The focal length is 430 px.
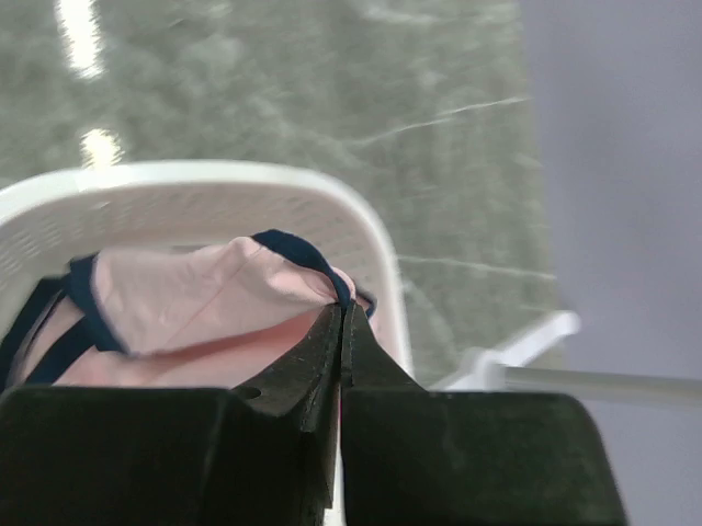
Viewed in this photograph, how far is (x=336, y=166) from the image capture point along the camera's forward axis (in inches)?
14.76

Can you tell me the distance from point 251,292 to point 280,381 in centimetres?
11.5

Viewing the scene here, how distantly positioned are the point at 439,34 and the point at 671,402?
1.348 feet

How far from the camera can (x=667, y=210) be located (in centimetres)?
47.5

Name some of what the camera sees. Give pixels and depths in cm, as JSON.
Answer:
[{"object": "fabric", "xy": [187, 296], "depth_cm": 20.4}]

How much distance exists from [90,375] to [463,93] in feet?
1.469

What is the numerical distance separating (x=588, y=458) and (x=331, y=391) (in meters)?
0.051

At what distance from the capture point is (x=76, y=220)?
0.697 feet

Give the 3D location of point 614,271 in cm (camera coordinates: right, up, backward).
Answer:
(31.3, -1.3, -52.4)

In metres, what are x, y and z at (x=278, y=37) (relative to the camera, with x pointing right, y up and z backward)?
(-0.066, 0.181, -0.347)

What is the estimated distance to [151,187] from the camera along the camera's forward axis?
0.204 meters

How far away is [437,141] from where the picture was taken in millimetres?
456

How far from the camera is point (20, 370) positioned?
0.738 feet

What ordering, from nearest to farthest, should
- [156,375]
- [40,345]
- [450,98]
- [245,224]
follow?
[156,375] → [40,345] → [245,224] → [450,98]

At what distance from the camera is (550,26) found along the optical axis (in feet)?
1.770

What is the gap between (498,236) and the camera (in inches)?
20.15

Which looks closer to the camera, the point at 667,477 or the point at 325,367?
the point at 325,367

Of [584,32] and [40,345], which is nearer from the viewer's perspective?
[40,345]
